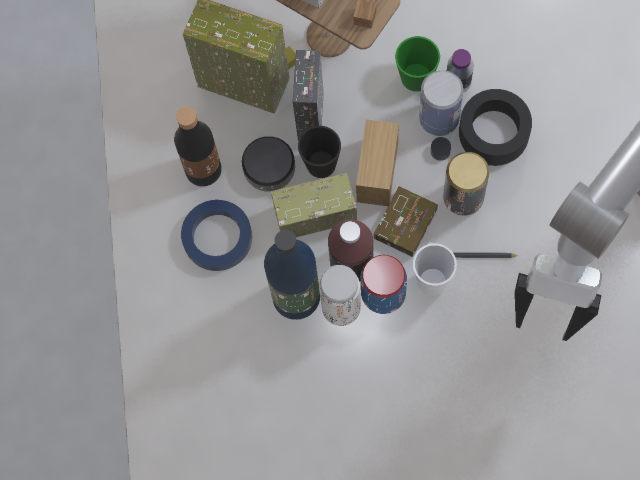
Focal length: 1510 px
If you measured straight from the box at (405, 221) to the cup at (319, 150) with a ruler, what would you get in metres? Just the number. 0.19
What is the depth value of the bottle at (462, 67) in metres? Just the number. 2.39
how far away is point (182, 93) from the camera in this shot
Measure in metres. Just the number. 2.50
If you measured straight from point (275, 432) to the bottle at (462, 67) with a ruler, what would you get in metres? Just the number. 0.64
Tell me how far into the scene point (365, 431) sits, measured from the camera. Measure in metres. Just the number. 2.32
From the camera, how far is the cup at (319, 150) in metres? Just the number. 2.45
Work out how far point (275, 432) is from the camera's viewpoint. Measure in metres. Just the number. 2.32
